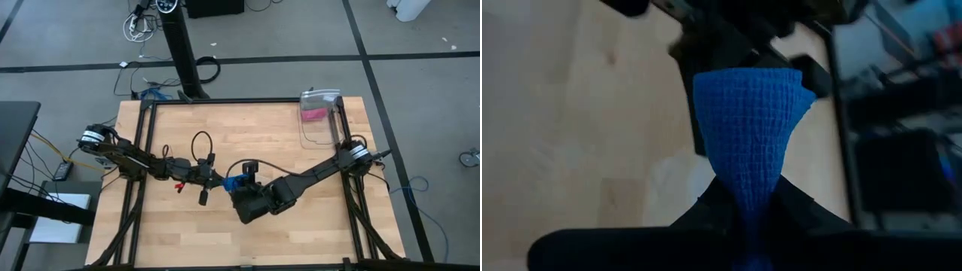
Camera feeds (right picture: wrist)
distance from the blue bandage at (750, 197) to pixel (661, 128) is roughly 233 millimetres
Of the blue bandage at (750, 197) and pixel (661, 128), nearest the camera position is the blue bandage at (750, 197).
Measured from the camera, pixel (925, 135) is 1640 millimetres away.
